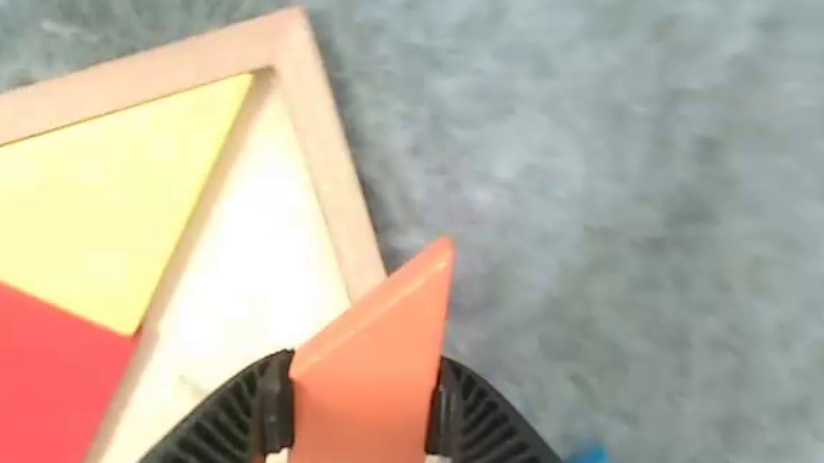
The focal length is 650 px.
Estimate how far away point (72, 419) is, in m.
0.173
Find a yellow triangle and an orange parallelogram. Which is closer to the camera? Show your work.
Yellow triangle: at (109, 205), depth ≈ 15.3 cm
Orange parallelogram: at (366, 425), depth ≈ 12.6 cm
Depths: 12.6 < 15.3
Closer: orange parallelogram
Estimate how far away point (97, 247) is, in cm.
15.7
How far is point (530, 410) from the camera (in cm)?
19.8
